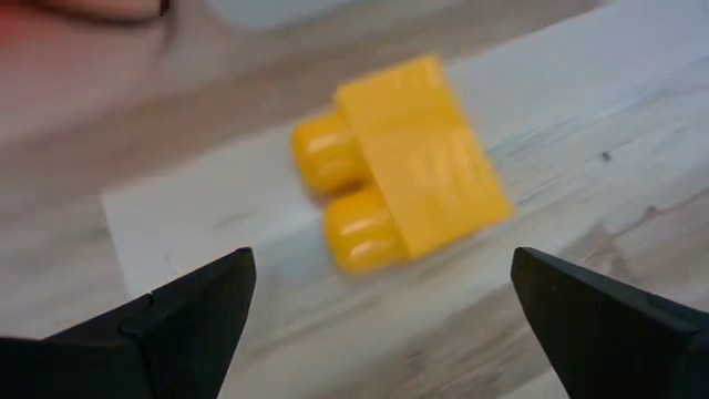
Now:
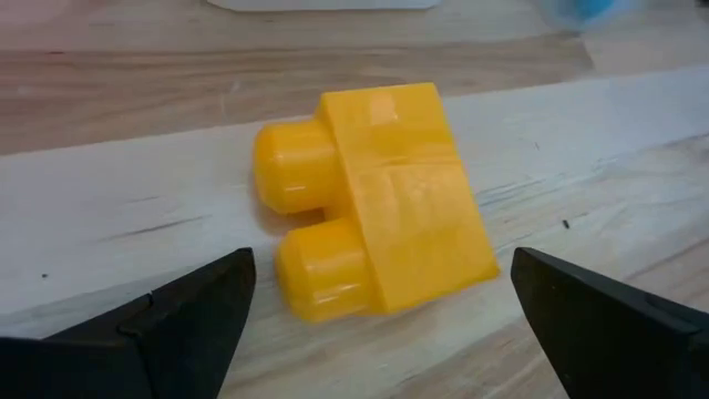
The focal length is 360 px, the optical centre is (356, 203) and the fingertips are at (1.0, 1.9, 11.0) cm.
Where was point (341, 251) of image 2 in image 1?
[369, 215]
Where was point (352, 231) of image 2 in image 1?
[378, 197]
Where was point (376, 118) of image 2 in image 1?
[383, 100]
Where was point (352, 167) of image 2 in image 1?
[369, 147]
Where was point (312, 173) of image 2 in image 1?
[340, 156]
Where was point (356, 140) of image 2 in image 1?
[369, 123]
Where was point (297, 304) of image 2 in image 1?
[340, 261]
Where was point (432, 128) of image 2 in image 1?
[434, 99]
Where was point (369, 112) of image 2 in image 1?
[377, 97]
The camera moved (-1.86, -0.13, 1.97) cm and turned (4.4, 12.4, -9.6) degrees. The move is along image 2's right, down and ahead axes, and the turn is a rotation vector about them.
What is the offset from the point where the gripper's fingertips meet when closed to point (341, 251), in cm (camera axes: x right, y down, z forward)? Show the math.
In image 1: (369, 215)
Lens distortion: small
With the camera's turn undone = (369, 215) rotated by (-4.4, -12.4, 9.6) degrees = (286, 239)
Parallax in x = 286 - 341 = -55 px
Pixels from centre = 286 - 356 = -70 px
Depth = (focal length * move right - pixels from centre * move ahead) / parallax = (360 * (-1.86) - (-70) * 1.97) / (-55) = (-669.6 - (-137.9)) / (-55) = -531.7 / (-55) = 9.7 cm
Right of the camera = (x - centre x) * depth / focal length = (341 - 356) * 9.7 / 360 = -0.4 cm
Down from the camera = (y - centre y) * depth / focal length = (251 - 203) * 9.7 / 360 = 1.3 cm
Offset = (right, down, depth) - fingertips = (-0.4, 1.3, 9.7) - (1.0, 1.9, 11.0) = (-1.4, -0.6, -1.3) cm
Would the fingertips close on that exact spot? maybe
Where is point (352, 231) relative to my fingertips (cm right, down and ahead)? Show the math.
In image 1: (378, 197)
Lens distortion: small
With the camera's turn undone = (378, 197) rotated by (-4.4, -12.4, 9.6) degrees = (298, 222)
Parallax in x = 298 - 352 = -54 px
Pixels from centre = 298 - 356 = -58 px
Depth = (focal length * move right - pixels from centre * move ahead) / parallax = (360 * (-1.86) - (-58) * 1.97) / (-54) = (-669.6 - (-114.26)) / (-54) = -555.34 / (-54) = 10.3 cm
Right of the camera = (x - centre x) * depth / focal length = (352 - 356) * 10.3 / 360 = -0.1 cm
Down from the camera = (y - centre y) * depth / focal length = (231 - 203) * 10.3 / 360 = 0.8 cm
Offset = (right, down, depth) - fingertips = (-0.1, 0.8, 10.3) - (1.0, 1.9, 11.0) = (-1.1, -1.1, -0.7) cm
Would the fingertips close on that exact spot? maybe
